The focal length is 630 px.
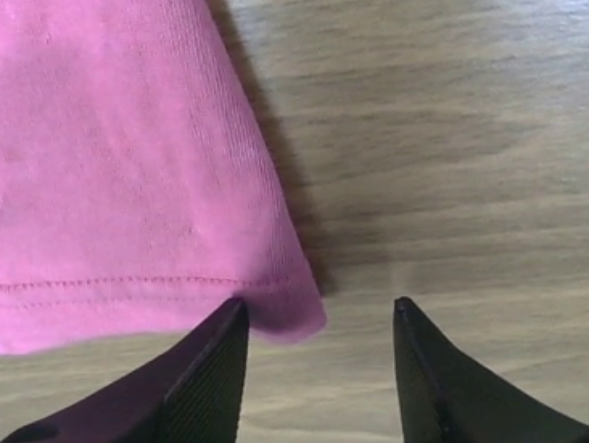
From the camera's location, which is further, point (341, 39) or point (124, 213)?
point (124, 213)

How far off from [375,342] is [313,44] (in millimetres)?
84

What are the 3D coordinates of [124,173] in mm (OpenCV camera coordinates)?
(-37, -11, 142)

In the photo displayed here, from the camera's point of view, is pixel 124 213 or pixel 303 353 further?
pixel 303 353

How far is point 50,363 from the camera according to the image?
0.191 meters

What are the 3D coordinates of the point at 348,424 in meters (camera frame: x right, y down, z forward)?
(0.017, 0.062, 0.193)

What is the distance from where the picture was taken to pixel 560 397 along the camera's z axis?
0.172 meters

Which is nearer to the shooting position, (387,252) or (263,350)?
(387,252)

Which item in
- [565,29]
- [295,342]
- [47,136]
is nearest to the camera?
[565,29]

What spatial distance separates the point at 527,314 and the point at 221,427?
3.24 inches

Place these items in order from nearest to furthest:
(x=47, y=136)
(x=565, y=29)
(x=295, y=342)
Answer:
(x=565, y=29), (x=47, y=136), (x=295, y=342)

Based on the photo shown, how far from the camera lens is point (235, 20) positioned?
4.61 inches

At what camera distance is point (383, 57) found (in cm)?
11.7

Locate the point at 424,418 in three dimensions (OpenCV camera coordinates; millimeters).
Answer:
(19, 29, 90)

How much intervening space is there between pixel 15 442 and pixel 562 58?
0.105 metres

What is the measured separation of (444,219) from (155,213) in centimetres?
6.6

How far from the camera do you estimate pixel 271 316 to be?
0.157 metres

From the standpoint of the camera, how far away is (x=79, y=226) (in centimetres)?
15.3

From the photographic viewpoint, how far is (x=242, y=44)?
12.0 cm

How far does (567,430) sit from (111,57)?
0.101 m

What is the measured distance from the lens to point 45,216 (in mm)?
152

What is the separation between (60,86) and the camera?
5.07 inches

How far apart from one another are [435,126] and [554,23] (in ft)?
0.095
